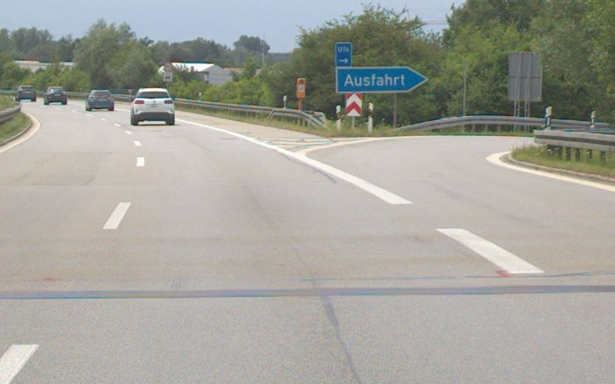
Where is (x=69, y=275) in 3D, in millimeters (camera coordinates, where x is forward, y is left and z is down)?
(19874, 2040, 715)

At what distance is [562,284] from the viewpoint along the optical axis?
1881 centimetres

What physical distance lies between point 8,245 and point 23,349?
975 cm

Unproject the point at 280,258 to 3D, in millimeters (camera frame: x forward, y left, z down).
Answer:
(21769, 255, 619)

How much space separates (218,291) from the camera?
60.5 feet

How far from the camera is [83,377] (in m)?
12.9

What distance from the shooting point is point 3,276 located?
64.9ft

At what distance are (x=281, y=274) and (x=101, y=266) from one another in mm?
1810

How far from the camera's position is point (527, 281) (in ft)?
63.8

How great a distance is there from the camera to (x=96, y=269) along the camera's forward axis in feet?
68.0

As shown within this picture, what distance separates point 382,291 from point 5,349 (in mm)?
4655

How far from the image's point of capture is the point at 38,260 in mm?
21654

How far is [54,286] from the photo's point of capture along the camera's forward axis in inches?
749

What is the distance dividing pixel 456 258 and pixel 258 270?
2048mm

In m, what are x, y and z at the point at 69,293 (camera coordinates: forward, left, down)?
(18.26, 1.87, 0.80)

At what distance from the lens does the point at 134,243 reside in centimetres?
2398
